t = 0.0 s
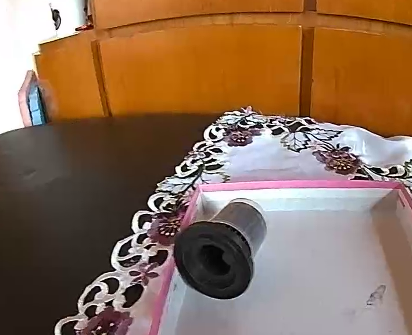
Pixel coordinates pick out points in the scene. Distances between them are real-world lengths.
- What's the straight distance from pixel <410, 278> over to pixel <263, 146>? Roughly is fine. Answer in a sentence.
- Pixel <410, 278> and pixel <263, 146> sit about 26 cm from each other.
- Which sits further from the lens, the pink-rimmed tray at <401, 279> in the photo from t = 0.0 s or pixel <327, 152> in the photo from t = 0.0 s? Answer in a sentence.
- Of the two, pixel <327, 152> in the photo from t = 0.0 s and the pink-rimmed tray at <401, 279> in the photo from t = 0.0 s, the farther is pixel <327, 152> in the photo from t = 0.0 s.
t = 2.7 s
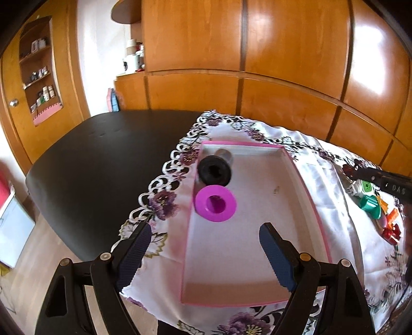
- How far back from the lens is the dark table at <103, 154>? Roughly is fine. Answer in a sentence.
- From the lens, the dark table at <103, 154> is about 37 cm away.
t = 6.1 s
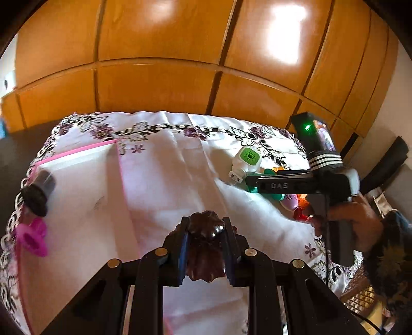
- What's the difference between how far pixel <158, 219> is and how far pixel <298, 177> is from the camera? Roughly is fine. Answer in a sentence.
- Subtracting the depth of pixel <298, 177> from that of pixel <158, 219> gives 4 cm.
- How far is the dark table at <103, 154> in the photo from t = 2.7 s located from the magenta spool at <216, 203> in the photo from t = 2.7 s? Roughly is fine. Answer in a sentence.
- In the real scene, the dark table at <103, 154> in the photo from t = 2.7 s and the magenta spool at <216, 203> in the photo from t = 2.7 s are separated by 35 cm, point to point.
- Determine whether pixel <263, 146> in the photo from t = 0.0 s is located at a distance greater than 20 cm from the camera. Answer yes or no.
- Yes
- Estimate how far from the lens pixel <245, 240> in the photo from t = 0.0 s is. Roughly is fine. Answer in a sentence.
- The range from the camera to pixel <245, 240> in the photo from t = 0.0 s is 23 cm.
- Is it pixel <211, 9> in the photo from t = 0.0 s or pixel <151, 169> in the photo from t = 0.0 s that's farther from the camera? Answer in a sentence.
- As for pixel <211, 9> in the photo from t = 0.0 s and pixel <151, 169> in the photo from t = 0.0 s, the farther away is pixel <211, 9> in the photo from t = 0.0 s.
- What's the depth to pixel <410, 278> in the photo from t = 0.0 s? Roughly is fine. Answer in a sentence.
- The distance between the lens and pixel <410, 278> in the photo from t = 0.0 s is 22 cm.
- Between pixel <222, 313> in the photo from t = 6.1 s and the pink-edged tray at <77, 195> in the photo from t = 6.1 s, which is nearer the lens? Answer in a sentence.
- Of pixel <222, 313> in the photo from t = 6.1 s and the pink-edged tray at <77, 195> in the photo from t = 6.1 s, the one nearer the lens is pixel <222, 313> in the photo from t = 6.1 s.
